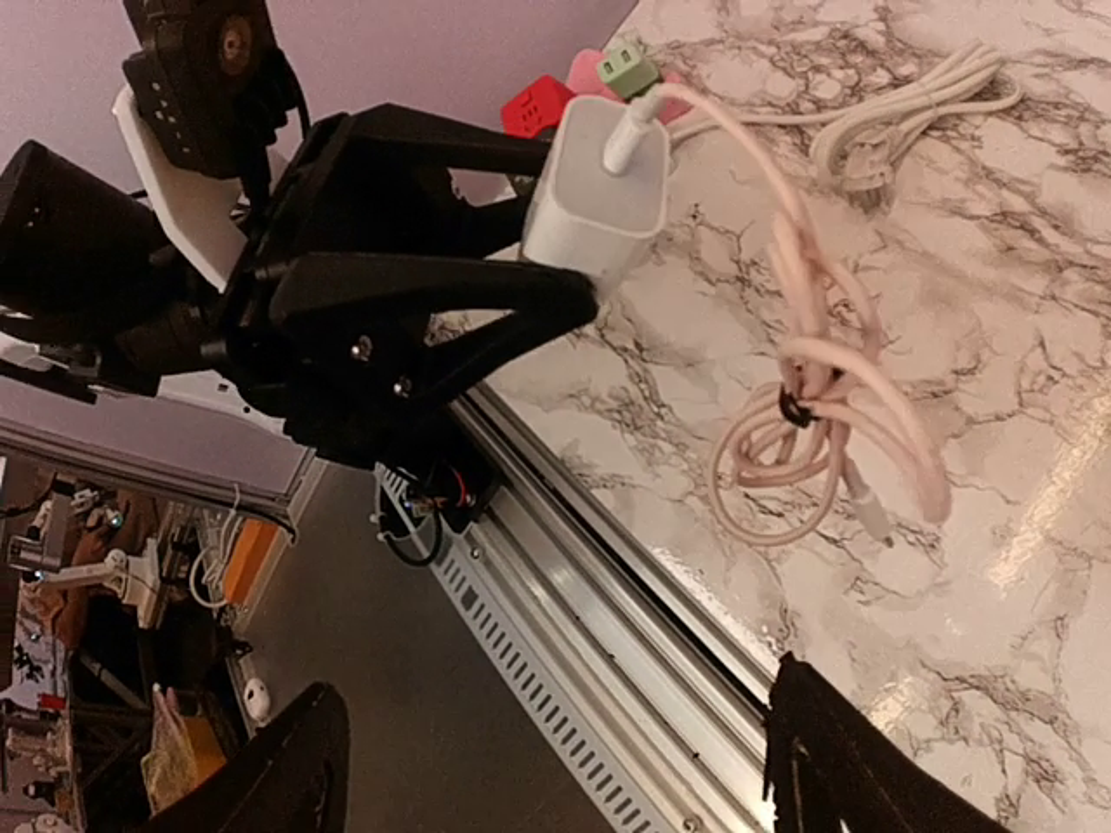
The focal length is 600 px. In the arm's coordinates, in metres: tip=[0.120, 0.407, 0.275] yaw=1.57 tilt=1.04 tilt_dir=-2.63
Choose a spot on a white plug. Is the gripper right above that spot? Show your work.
White plug: at (596, 221)
Spot straight below the gripper: (856, 645)
Offset right in the image ~ 0.014 m, ignoring height (the point only appears left of the landing spot because of the viewpoint)
Offset up in the image ~ 0.098 m
Image right, in the arm's axes = (cos(yaw), sin(yaw)) = (cos(1.57), sin(1.57)) = (0.001, 1.000)
Image up, in the arm's axes = (-sin(yaw), cos(yaw)) = (-1.000, 0.001)
Move = offset right * image right + offset up * image up = 0.014 * (0.001, 1.000) + 0.098 * (-1.000, 0.001) = (-0.098, 0.014) m
New position = tip + move = (0.120, 0.407) + (-0.098, 0.014) = (0.022, 0.421) m
Distance to move = sqrt((-0.098)**2 + 0.014**2) = 0.099 m
Lined up (within 0.02 m)? 0.099 >= 0.02, so no
